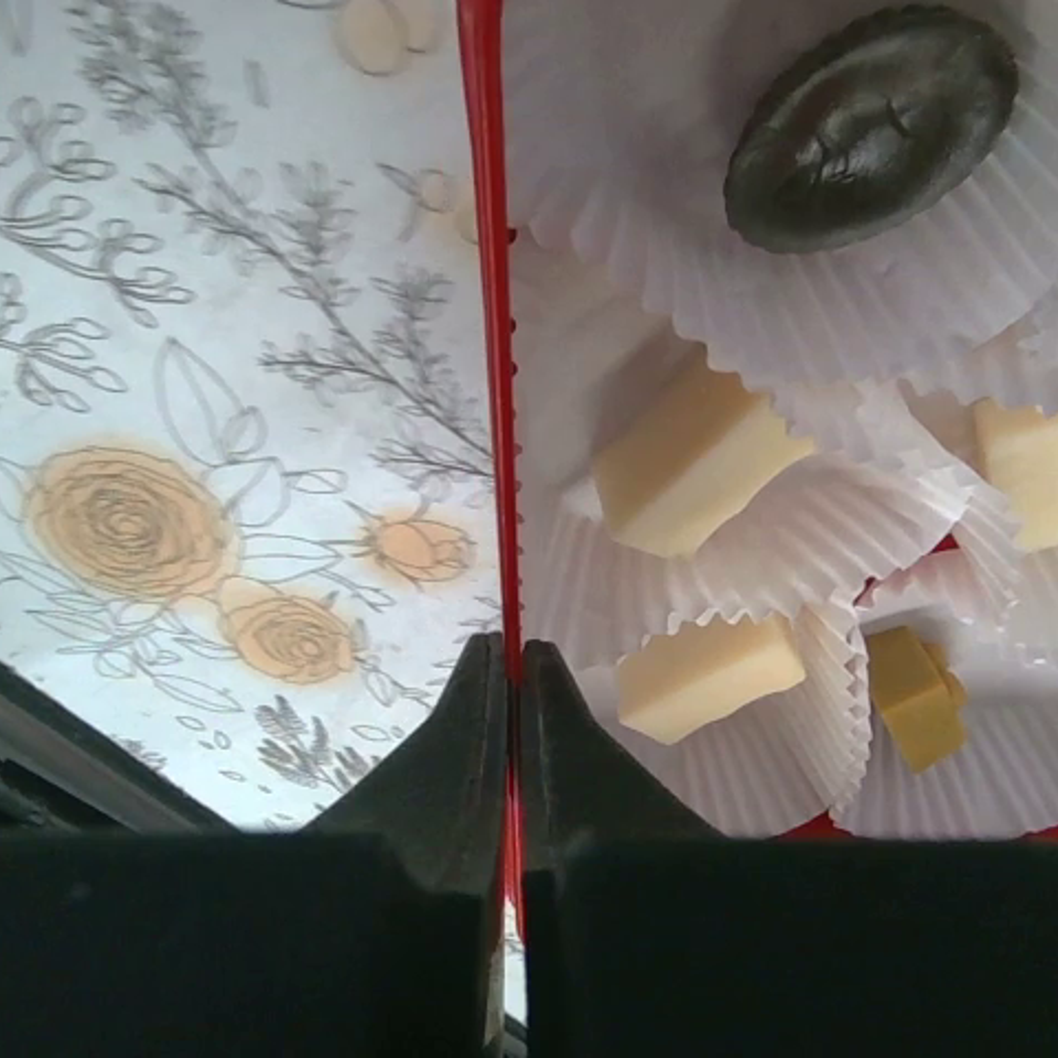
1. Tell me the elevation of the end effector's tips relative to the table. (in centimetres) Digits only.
3.9
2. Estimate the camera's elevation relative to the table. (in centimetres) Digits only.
14.1
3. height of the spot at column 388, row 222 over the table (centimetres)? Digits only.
0.0
